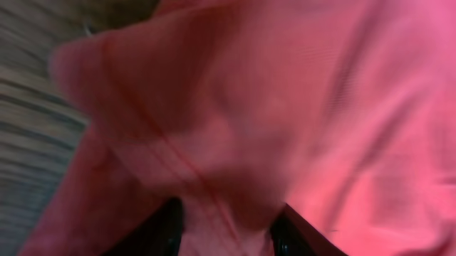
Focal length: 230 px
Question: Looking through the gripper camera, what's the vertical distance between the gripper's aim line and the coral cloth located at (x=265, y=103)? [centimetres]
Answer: 4.2 centimeters up

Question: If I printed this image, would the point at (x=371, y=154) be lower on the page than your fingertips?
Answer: no

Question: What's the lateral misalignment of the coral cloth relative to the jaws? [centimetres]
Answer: 1.5 centimeters right

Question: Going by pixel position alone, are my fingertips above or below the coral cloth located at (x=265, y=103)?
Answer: below

